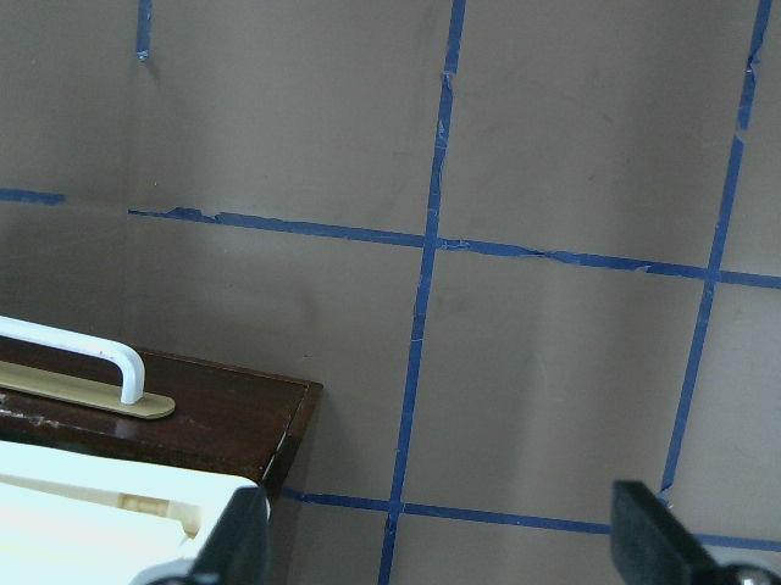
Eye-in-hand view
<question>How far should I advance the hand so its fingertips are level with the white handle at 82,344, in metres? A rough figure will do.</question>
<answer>The white handle at 82,344: 0.15 m.</answer>
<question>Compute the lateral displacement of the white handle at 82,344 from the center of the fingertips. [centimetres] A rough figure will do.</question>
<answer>Close to 18 cm left.</answer>
